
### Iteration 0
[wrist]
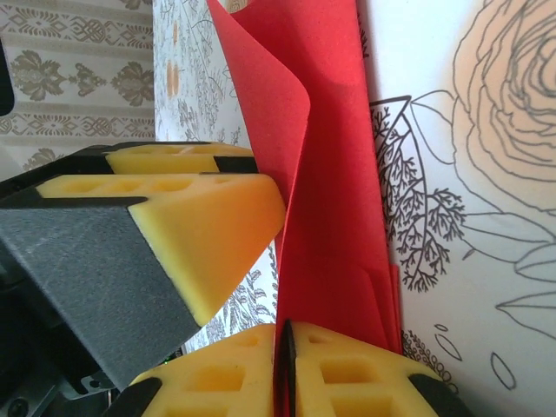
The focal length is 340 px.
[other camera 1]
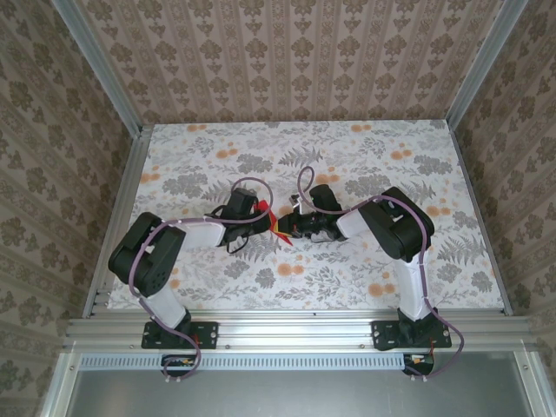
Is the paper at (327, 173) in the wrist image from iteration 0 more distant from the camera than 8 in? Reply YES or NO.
NO.

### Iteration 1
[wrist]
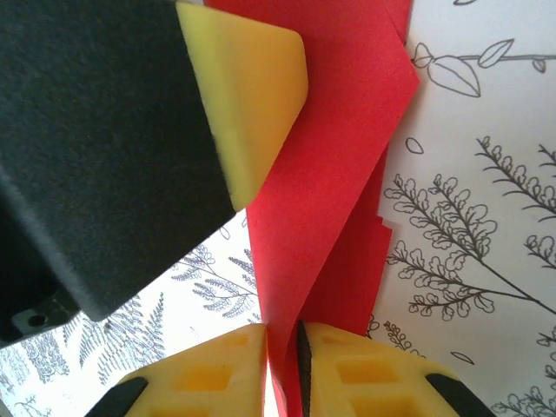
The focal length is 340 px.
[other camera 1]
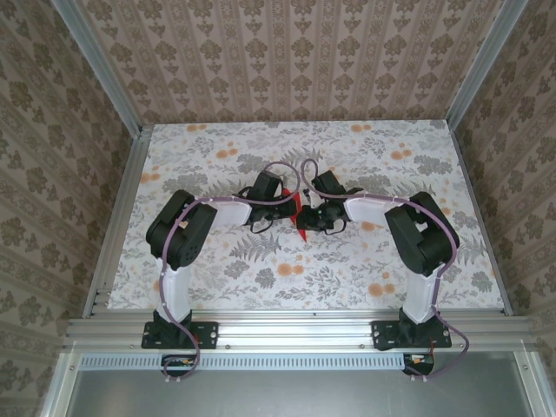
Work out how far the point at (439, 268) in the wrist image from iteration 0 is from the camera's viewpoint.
2.6 in.
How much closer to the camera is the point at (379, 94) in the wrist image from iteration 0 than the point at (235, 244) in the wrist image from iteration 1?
1.4 in.
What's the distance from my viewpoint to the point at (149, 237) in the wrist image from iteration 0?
3.0 in.
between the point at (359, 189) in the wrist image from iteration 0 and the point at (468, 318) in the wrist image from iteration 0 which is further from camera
The point at (359, 189) in the wrist image from iteration 0.
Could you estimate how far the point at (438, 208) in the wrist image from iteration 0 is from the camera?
2.5 in.
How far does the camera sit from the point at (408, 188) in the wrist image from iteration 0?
2.8 in.
